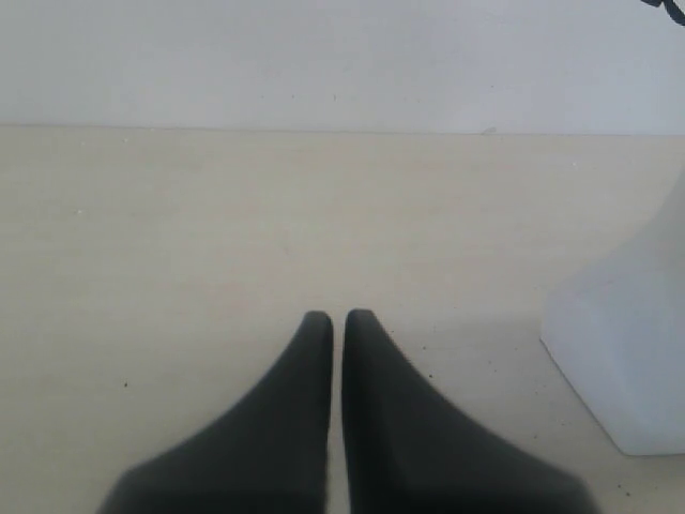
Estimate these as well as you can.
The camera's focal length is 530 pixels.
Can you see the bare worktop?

Yep

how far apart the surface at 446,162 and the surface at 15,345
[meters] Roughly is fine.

0.49

